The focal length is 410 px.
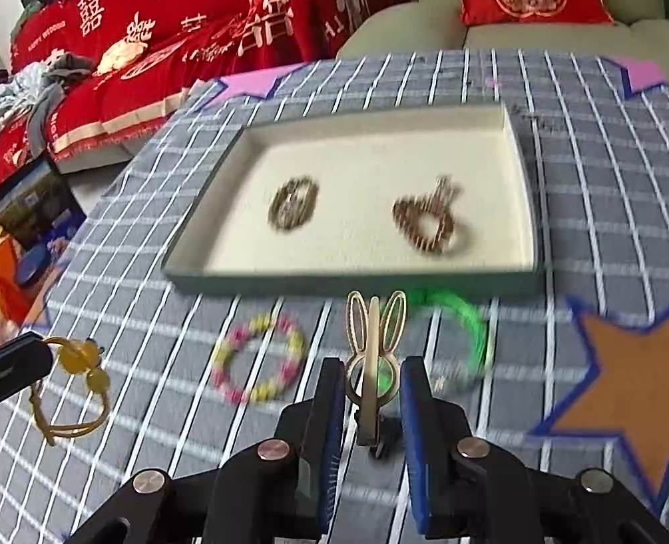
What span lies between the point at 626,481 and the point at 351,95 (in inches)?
19.12

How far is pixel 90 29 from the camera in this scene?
1589mm

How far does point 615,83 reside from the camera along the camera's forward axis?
39.0cm

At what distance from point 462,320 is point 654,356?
0.136m

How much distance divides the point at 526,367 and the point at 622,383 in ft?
0.211

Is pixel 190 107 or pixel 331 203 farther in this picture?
pixel 190 107

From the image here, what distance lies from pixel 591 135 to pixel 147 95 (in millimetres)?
1290

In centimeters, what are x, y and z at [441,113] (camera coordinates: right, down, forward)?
(10.3, -15.6, 37.3)

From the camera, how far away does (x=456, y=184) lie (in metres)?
0.336

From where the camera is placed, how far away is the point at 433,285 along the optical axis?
258mm

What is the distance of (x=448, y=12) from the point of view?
2.819 feet

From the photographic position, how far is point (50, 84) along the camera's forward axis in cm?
144.2

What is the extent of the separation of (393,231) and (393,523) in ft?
0.697

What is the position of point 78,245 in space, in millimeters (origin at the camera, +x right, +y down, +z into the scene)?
(-327, -33, 446)

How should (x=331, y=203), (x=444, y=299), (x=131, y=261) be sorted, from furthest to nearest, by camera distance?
1. (x=131, y=261)
2. (x=331, y=203)
3. (x=444, y=299)

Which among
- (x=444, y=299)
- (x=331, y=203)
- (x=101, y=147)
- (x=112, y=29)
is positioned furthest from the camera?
(x=112, y=29)

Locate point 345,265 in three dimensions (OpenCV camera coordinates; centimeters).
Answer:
(0.8, -0.5, 31.1)

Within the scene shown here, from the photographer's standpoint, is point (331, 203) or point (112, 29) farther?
point (112, 29)

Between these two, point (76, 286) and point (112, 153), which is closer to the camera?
point (76, 286)

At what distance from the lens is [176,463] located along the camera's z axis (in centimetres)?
24.7

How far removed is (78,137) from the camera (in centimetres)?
137.5

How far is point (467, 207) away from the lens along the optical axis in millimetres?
317

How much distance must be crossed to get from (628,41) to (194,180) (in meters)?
0.928
